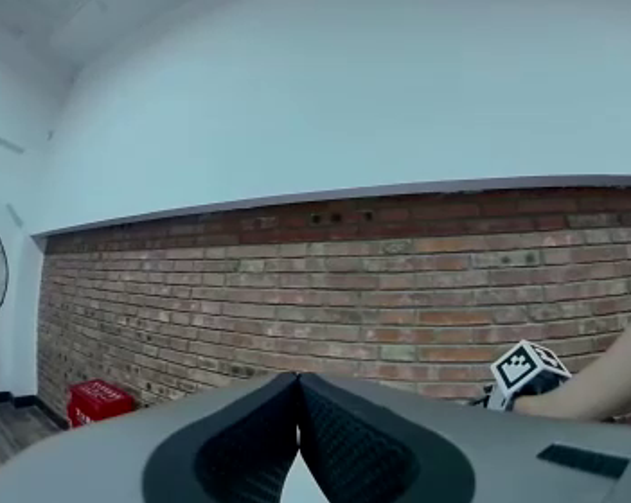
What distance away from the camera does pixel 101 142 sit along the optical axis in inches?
51.27

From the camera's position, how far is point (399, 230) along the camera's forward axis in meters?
0.905

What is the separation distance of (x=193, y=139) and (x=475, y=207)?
3.759ft

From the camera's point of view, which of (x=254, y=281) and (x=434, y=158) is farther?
(x=254, y=281)

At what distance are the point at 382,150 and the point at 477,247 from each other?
0.440 meters

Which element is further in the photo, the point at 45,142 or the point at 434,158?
the point at 45,142

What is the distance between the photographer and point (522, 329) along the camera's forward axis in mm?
734

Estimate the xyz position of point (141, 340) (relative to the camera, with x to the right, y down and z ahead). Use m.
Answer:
(-0.829, 0.438, 1.122)

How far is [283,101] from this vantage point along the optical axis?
3.165ft

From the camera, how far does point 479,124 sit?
0.757 m

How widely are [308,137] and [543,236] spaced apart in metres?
0.867

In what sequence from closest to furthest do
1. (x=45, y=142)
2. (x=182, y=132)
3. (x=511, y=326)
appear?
(x=511, y=326) → (x=182, y=132) → (x=45, y=142)

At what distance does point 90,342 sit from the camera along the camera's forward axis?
4.022 ft

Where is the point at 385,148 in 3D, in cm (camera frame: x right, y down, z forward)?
(22.7, -32.8, 82.5)

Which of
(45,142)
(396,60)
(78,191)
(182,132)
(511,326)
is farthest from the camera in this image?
(45,142)

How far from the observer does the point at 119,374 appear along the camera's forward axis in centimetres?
112.3

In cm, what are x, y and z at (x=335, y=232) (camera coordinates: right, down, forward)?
(7.1, -6.7, 96.6)

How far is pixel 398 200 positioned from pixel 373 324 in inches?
16.96

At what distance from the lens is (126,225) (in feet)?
4.228

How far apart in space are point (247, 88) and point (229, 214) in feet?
1.822

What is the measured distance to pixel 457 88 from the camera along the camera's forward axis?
31.21 inches

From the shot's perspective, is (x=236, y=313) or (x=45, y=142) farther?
(x=45, y=142)

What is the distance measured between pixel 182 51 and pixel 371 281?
1.621 m
